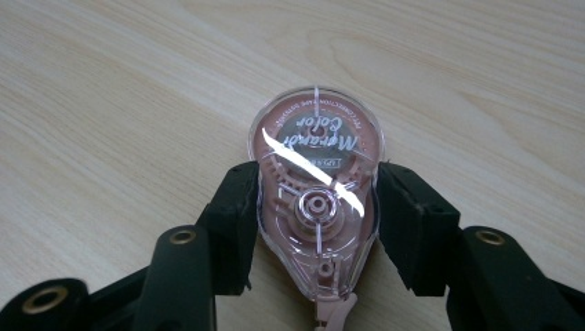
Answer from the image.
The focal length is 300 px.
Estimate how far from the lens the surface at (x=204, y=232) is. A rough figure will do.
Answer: Roughly 0.07 m
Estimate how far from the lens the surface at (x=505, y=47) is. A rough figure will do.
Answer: Roughly 0.16 m
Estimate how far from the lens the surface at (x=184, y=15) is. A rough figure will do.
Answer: Roughly 0.17 m
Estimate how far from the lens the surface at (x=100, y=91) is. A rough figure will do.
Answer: Roughly 0.14 m
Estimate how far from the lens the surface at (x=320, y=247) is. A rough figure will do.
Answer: Roughly 0.08 m
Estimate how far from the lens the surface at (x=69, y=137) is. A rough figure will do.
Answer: Roughly 0.13 m
